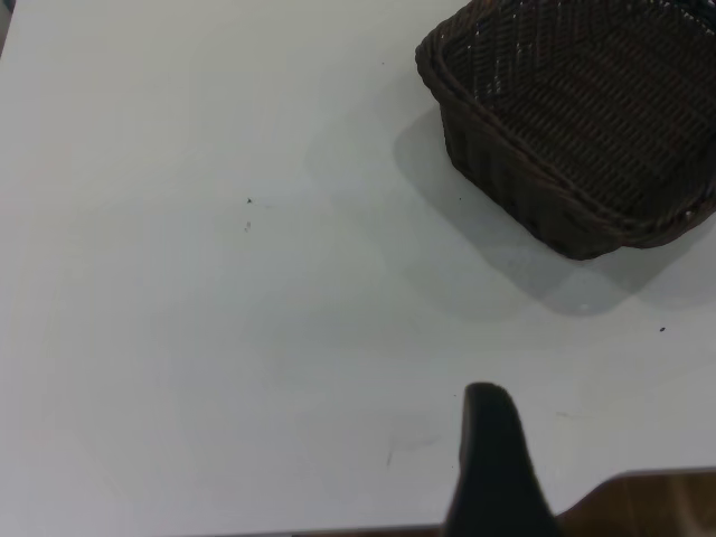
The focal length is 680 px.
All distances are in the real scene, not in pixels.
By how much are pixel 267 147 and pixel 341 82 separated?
8.3cm

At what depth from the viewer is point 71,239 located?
0.49 m

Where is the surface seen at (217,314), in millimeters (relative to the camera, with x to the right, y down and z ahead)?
(-100, 26, 461)

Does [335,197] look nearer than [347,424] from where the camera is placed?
No

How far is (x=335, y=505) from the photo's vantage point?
1.329ft

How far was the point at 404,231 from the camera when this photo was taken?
0.49 meters

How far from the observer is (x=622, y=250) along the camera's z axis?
1.564 feet

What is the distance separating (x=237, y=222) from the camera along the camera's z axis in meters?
0.49

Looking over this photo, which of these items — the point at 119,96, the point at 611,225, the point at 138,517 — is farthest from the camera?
the point at 119,96

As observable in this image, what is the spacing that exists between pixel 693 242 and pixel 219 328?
1.081 ft

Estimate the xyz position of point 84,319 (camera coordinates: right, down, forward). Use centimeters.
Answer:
(-18.8, 2.9, 46.2)

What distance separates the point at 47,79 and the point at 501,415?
55.4 centimetres

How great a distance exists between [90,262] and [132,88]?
155 mm

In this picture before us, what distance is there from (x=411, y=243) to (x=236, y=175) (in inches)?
5.55

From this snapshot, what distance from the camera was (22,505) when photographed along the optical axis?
410 mm

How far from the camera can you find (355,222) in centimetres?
49.1

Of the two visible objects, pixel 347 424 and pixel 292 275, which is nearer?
pixel 347 424

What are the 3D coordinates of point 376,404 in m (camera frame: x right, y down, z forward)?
(0.007, 0.081, 0.431)

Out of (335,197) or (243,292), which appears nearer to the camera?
(243,292)

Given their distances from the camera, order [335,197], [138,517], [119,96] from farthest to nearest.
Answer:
[119,96], [335,197], [138,517]

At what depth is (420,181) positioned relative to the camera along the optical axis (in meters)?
0.51

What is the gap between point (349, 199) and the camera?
0.50m

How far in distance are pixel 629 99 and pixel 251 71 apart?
29.4 cm
